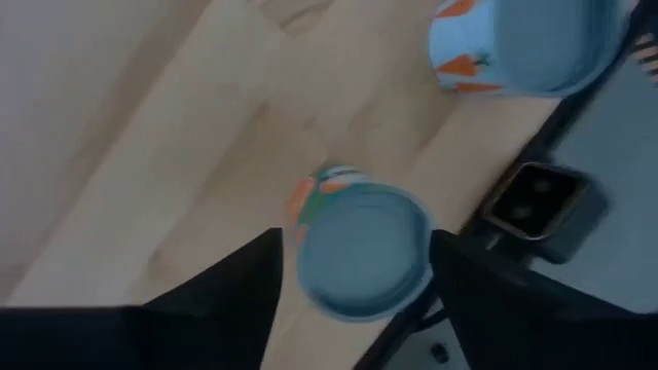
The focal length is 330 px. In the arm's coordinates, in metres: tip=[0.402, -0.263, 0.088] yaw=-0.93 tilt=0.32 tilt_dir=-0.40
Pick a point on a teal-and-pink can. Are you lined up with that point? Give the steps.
Teal-and-pink can: pixel (362, 229)
Where the gripper would land: (332, 217)
Error right in the image ~ 0.014 m
Error up in the image ~ -0.008 m
Image right, in the arm's axes = (cos(yaw), sin(yaw)) = (cos(-0.93), sin(-0.93)) = (0.598, -0.802)
Image up, in the arm's axes = (-sin(yaw), cos(yaw)) = (0.802, 0.598)
Move = error right * image right + error up * image up = 0.014 * (0.598, -0.802) + (-0.008) * (0.802, 0.598) = (0.002, -0.016) m
New position = tip + move = (0.402, -0.263) + (0.002, -0.016) = (0.404, -0.279) m
Distance to move = sqrt(0.002**2 + (-0.016)**2) = 0.016 m
Lined up (within 0.02 m)? 0.016 < 0.02, so yes
